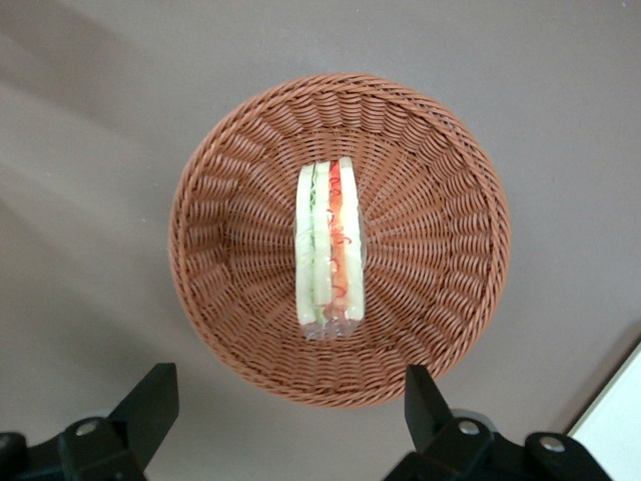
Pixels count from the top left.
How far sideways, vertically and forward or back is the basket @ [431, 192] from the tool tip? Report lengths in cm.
right by 11.4 / up by 6.7 / forward by 21.1

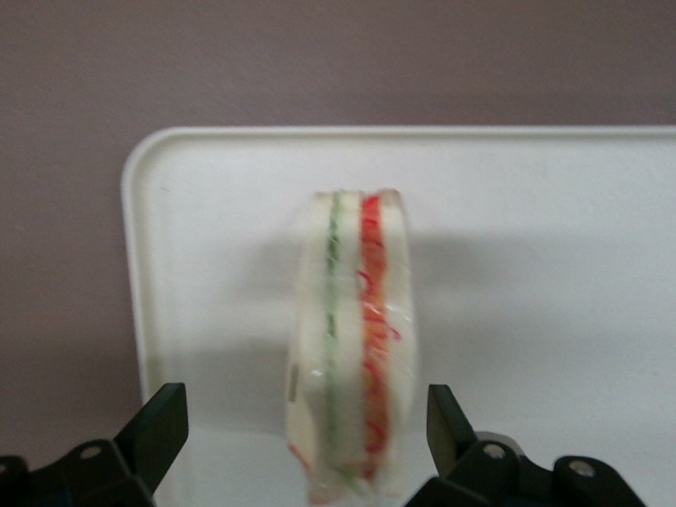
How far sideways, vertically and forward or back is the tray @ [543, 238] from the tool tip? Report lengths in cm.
right by 13.1 / up by 5.1 / forward by 8.4

